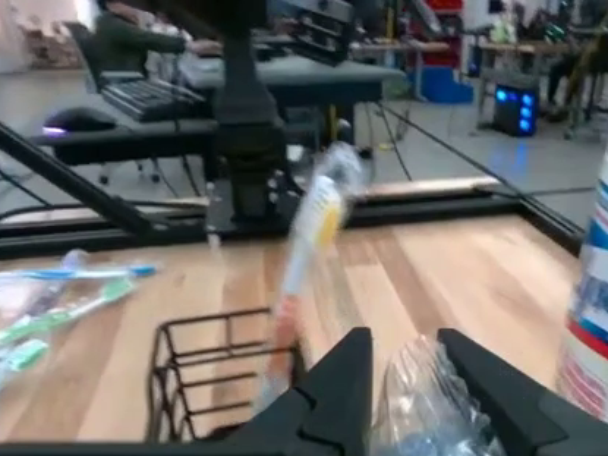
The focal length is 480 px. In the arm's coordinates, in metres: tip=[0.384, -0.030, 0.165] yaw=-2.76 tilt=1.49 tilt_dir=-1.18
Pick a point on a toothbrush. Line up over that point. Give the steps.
Toothbrush: at (28, 327)
Where the gripper would land: below the picture
Gap right in the picture ≈ -0.306 m
Gap up in the picture ≈ 0.258 m
Picture right, in the arm's axes = (cos(yaw), sin(yaw)) = (cos(-2.76), sin(-2.76)) = (-0.928, -0.372)
Picture up, in the arm's axes = (-sin(yaw), cos(yaw)) = (0.372, -0.928)
Move = gap right * picture right + gap up * picture up = -0.306 * (-0.928, -0.372) + 0.258 * (0.372, -0.928) = (0.380, -0.126) m
New position = tip + move = (0.384, -0.030) + (0.380, -0.126) = (0.764, -0.156) m
Length of the move = sqrt(0.380^2 + (-0.126)^2) = 0.400 m
Lined up to begin with (within 0.02 m)? 0.400 >= 0.02, so no
